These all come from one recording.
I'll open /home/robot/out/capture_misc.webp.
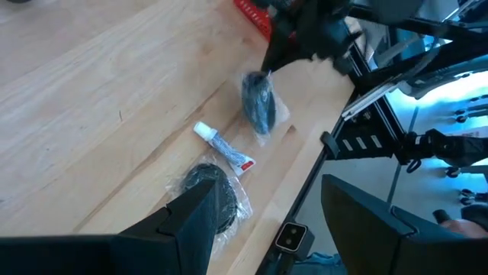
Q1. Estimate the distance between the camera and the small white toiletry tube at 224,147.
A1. about 33.9 cm

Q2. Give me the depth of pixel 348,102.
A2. about 58.9 cm

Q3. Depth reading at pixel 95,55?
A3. about 28.1 cm

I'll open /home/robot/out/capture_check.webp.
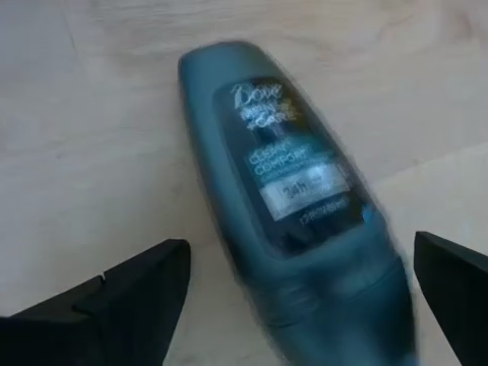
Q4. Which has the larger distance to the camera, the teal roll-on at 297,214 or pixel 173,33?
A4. pixel 173,33

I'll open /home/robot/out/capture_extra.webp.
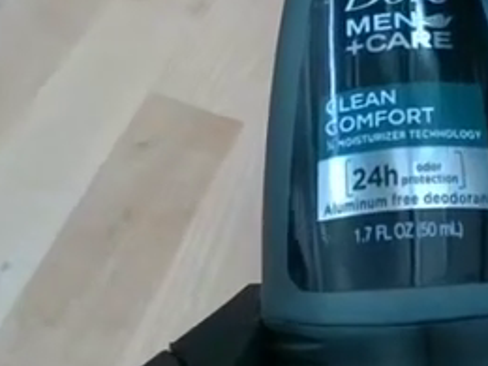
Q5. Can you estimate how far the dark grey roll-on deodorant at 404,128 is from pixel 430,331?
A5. about 2.7 cm

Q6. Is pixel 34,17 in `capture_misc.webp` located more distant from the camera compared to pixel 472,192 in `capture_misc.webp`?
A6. nope

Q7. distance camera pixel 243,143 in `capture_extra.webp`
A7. about 28.9 cm

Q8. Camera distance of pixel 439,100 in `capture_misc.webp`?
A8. about 388.8 cm

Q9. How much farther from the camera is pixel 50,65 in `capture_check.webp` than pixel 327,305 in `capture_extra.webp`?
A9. 3.2 cm

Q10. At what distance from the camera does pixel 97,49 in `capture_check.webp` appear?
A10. about 11.0 cm

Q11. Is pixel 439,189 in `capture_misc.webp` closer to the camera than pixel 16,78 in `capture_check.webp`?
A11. nope

